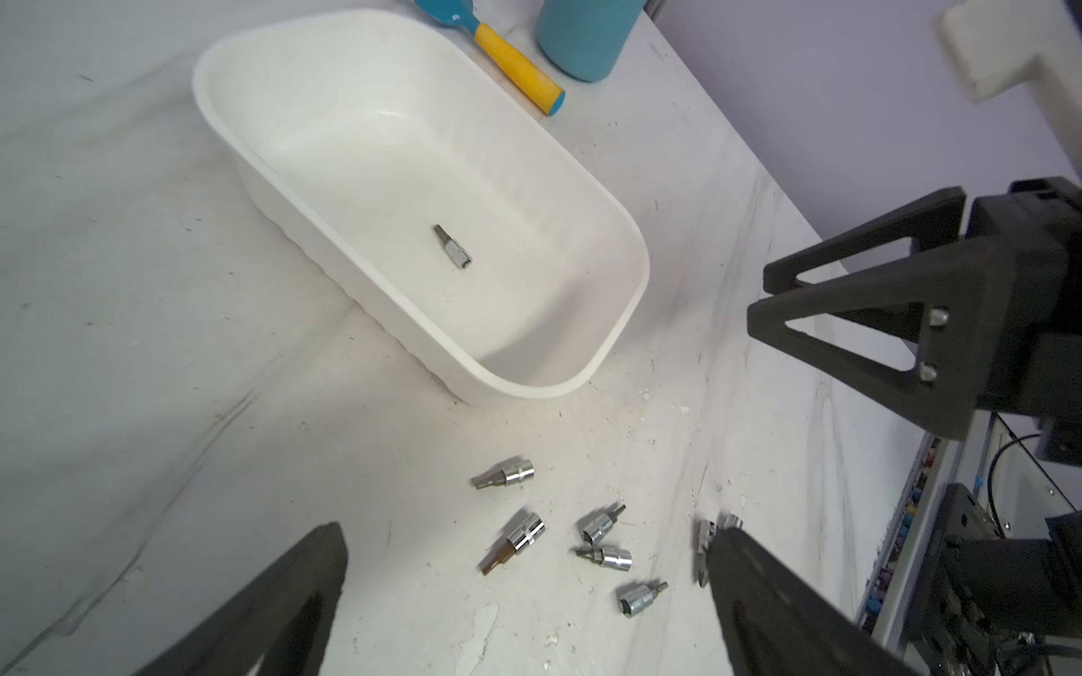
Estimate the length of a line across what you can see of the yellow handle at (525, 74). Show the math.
Actual span ~ 10.5 cm
Endpoints: (477, 28), (559, 106)
Span in pixels = sqrt((559 - 477)**2 + (106 - 28)**2) = 113 px
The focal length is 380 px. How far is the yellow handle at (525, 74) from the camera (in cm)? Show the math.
Distance from the camera = focal length * actual span / span in pixels = 380 * 10.5 / 113 = 35.3 cm
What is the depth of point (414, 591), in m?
0.18
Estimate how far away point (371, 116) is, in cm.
28.2
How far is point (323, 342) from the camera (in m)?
0.21
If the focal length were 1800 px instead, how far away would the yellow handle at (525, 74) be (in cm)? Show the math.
Distance from the camera = focal length * actual span / span in pixels = 1800 * 10.5 / 113 = 167.3 cm
